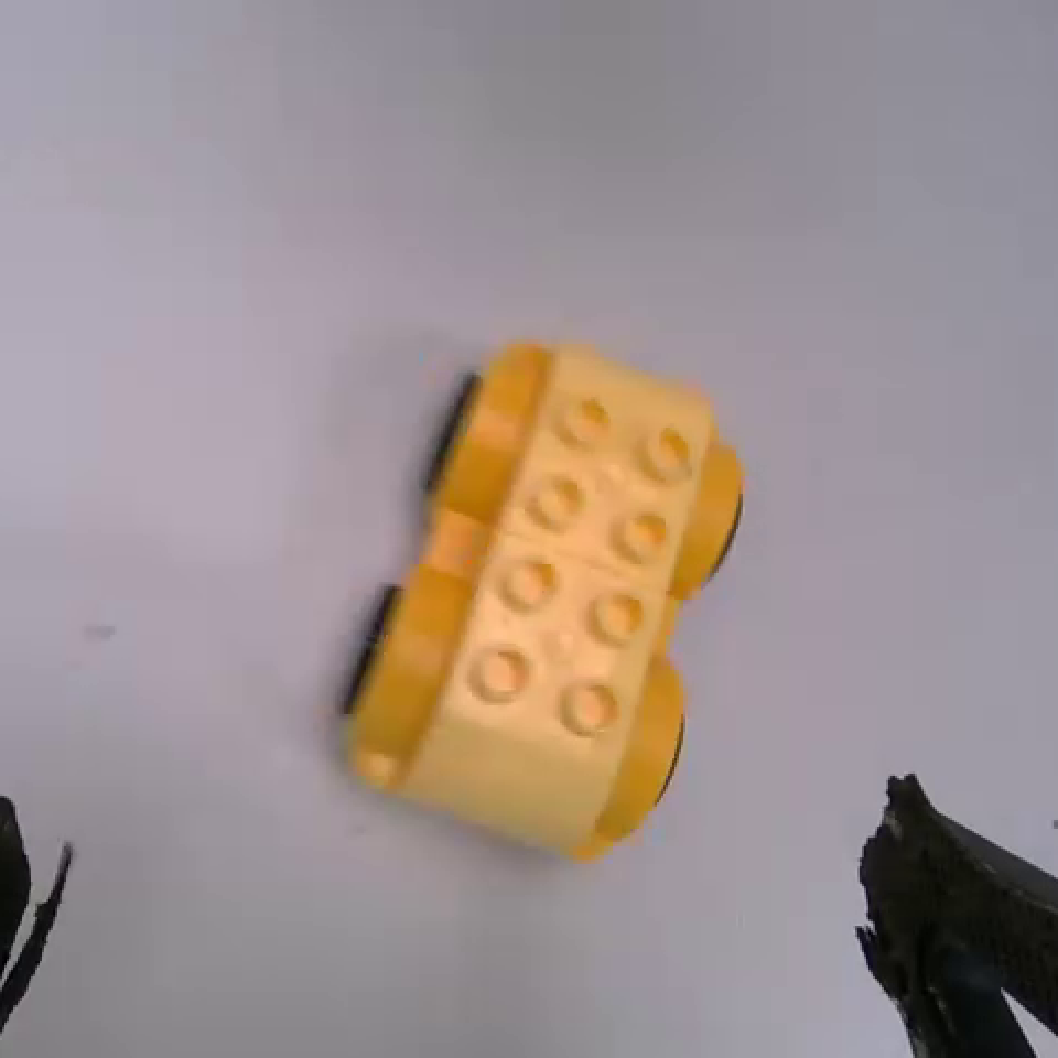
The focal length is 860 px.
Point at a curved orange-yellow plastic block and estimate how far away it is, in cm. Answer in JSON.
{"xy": [519, 706], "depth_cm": 13.5}
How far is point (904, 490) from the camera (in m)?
0.205
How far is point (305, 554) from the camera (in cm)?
17.6
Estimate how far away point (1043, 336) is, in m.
0.224
